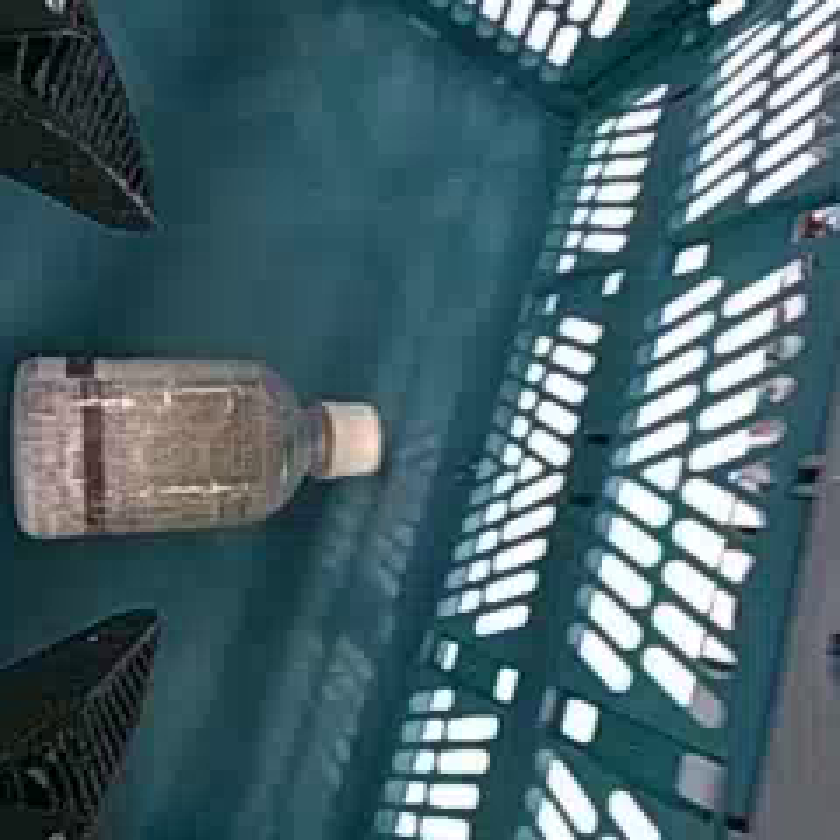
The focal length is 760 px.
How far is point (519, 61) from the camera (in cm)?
39.4
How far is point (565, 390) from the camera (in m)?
0.328
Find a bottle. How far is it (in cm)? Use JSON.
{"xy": [162, 446], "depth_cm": 24.9}
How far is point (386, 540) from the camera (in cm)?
36.5
